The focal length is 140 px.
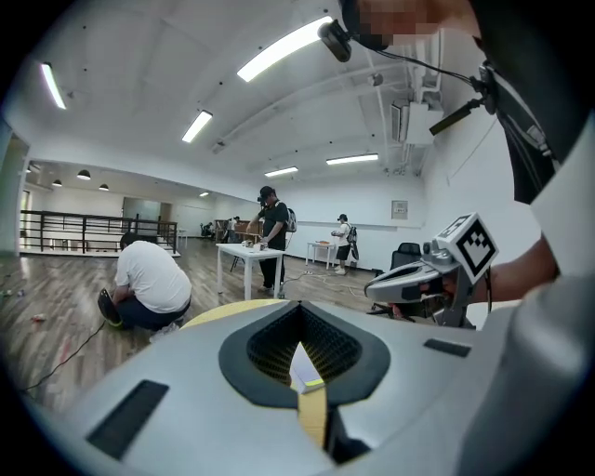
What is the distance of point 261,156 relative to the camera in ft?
13.442

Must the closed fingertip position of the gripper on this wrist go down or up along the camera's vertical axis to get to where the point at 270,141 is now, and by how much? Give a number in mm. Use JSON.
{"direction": "up", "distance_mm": 2572}

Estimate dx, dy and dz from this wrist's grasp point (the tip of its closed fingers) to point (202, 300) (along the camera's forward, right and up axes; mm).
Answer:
(1523, -1346, -870)

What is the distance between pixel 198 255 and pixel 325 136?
4967 mm

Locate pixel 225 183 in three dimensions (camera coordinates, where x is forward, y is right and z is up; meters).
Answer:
(4.350, -2.488, 1.766)

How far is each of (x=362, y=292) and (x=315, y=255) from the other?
257.6 cm

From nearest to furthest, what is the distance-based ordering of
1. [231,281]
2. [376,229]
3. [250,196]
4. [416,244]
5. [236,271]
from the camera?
[416,244] < [231,281] < [236,271] < [376,229] < [250,196]

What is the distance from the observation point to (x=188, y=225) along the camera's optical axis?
5.465 metres

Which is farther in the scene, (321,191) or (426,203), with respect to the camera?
(321,191)

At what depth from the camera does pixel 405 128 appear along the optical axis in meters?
1.651

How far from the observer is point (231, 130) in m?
2.870

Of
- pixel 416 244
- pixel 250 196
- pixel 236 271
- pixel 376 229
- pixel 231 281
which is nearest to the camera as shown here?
pixel 416 244

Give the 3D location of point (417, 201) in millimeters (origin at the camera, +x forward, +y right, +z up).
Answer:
(3278, 3473, 976)

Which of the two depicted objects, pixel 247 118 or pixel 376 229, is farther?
pixel 376 229

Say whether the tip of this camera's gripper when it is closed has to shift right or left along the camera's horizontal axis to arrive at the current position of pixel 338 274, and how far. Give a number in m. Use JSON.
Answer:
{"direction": "right", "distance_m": 1.063}

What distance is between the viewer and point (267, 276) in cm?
223.1

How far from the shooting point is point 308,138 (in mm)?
3160

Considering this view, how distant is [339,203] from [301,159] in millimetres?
1875

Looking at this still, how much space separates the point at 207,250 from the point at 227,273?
8.720 feet

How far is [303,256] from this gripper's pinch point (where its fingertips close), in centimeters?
512.1

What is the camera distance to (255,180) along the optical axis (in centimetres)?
531.6

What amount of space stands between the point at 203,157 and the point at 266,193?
136.74 inches

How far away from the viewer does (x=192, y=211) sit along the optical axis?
556.4 cm

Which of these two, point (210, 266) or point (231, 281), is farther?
point (210, 266)

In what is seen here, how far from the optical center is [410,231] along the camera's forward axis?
11.144 feet

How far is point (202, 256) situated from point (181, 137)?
11.568ft

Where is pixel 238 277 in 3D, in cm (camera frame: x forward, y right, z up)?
(269.3, -122.3, -87.9)
